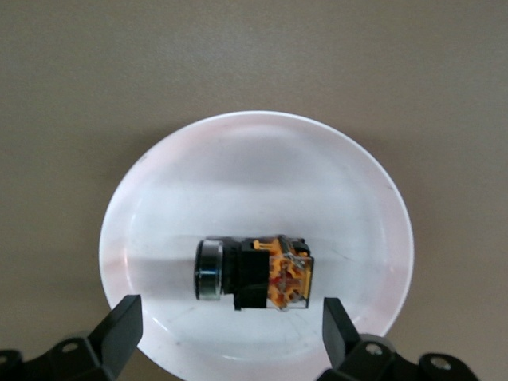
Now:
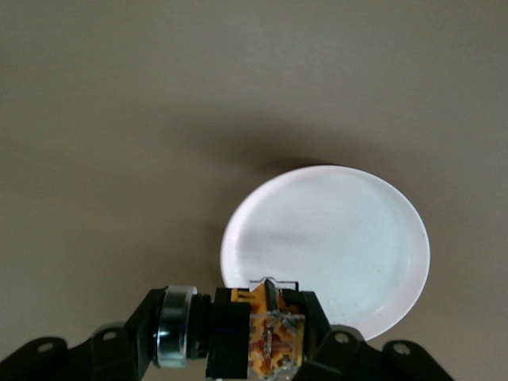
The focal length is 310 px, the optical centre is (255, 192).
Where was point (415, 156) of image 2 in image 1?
[349, 76]
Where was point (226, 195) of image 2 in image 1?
[94, 203]
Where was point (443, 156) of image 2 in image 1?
[389, 65]
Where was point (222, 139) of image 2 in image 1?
[61, 120]
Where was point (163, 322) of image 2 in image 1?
on the gripper
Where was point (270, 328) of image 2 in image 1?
moved
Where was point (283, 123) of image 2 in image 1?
[141, 73]
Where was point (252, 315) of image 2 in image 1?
moved
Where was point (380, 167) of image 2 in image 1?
[303, 104]
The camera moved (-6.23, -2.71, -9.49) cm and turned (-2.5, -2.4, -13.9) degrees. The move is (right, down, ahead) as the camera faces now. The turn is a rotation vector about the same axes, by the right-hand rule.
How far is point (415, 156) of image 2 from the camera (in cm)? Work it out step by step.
Match in image 1: (349, 76)
Lens distortion: small
Without the rotation = (349, 76) rotated by (2.5, 2.4, 13.9) degrees = (393, 87)
Disparity in y = 87 - 156 = -69 px
Pixels from centre = 87 - 192 = -105 px
Depth = (focal length * move down - pixels from centre * move ahead) / disparity = (310 * (-2.71) - (-105) * (-9.49)) / (-69) = (-840.1 - 996.45) / (-69) = -1836.55 / (-69) = 26.6 cm
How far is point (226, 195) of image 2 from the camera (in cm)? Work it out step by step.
Match in image 1: (94, 203)
Lens distortion: small
Without the rotation = (94, 203) rotated by (2.5, 2.4, 13.9) degrees = (113, 153)
Disparity in x = 113 - 226 = -113 px
Pixels from centre = 113 - 255 = -142 px
Depth = (focal length * move right - pixels from centre * move ahead) / disparity = (310 * (-6.23) - (-142) * (-9.49)) / (-113) = (-1931.3 - 1347.58) / (-113) = -3278.88 / (-113) = 29.0 cm
